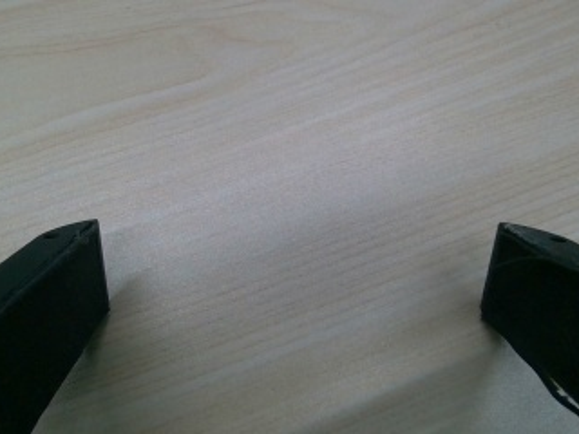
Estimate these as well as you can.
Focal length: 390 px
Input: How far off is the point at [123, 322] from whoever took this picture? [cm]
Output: Its depth is about 10.3cm.
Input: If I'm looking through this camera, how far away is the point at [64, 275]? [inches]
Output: Depth: 2.8in.
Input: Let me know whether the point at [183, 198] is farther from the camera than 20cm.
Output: no
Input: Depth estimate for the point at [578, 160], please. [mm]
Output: Depth: 134mm.
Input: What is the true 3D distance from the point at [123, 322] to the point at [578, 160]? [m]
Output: roughly 0.149m
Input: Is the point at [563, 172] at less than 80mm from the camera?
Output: no
